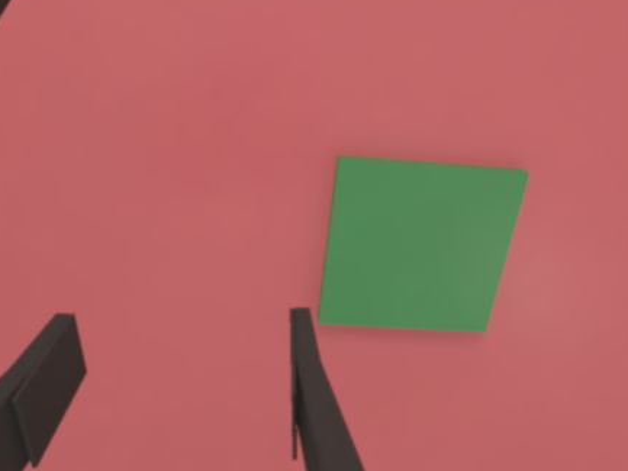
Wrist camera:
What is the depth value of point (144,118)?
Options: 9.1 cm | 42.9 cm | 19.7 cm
19.7 cm

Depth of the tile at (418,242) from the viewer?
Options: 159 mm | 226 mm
226 mm

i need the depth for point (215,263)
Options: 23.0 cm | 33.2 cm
23.0 cm

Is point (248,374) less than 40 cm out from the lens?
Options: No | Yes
Yes

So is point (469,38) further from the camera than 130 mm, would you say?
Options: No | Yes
Yes

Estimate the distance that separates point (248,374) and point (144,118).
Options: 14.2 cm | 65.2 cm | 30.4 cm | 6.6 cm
14.2 cm

